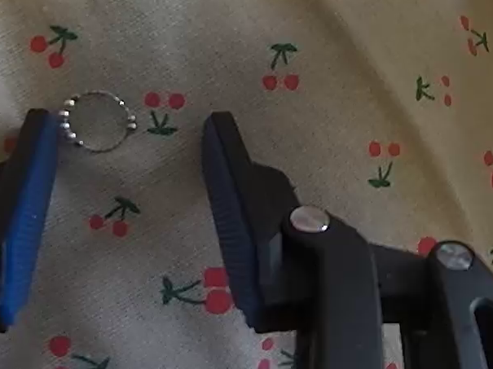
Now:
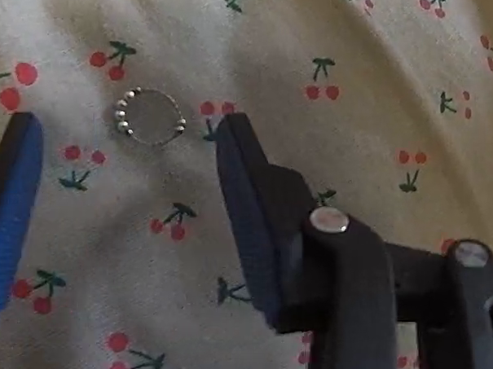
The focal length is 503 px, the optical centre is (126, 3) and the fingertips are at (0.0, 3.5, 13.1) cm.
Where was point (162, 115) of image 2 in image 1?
[104, 106]
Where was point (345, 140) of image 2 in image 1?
[305, 133]
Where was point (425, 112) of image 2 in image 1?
[398, 101]
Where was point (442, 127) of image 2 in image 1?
[416, 117]
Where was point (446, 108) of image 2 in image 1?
[423, 95]
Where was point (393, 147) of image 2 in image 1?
[362, 139]
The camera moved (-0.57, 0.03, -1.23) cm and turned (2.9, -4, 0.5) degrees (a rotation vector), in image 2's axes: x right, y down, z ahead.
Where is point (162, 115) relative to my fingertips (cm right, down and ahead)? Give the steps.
In image 1: (104, 106)
Lens distortion: small
Without the rotation = (104, 106) rotated by (-2.9, 4, -0.5) degrees = (140, 133)
Parallax in x = 140 - 162 = -22 px
Pixels from centre = 140 - 126 = 14 px
Depth = (focal length * move right - pixels from centre * move ahead) / parallax = (503 * (-0.57) - 14 * (-1.23)) / (-22) = (-286.71 - (-17.22)) / (-22) = -269.49 / (-22) = 12.2 cm
Right of the camera = (x - centre x) * depth / focal length = (162 - 126) * 12.2 / 503 = 0.9 cm
Down from the camera = (y - centre y) * depth / focal length = (115 - 3) * 12.2 / 503 = 2.7 cm
Offset = (right, down, depth) - fingertips = (0.9, 2.7, 12.2) - (0.0, 3.5, 13.1) = (0.9, -0.8, -0.9) cm
Between the fingers? yes
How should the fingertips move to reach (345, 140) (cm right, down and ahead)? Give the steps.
In image 1: (305, 133)
Lens distortion: too large to triangulate
Depth by eye ~ 12.7 cm
Right of the camera ~ 6.1 cm
Down from the camera ~ 3.8 cm
Offset = (right, down, depth) - fingertips = (6.1, 3.8, 12.7) - (0.0, 3.5, 13.1) = (6.1, 0.3, -0.4) cm
Between the fingers? no
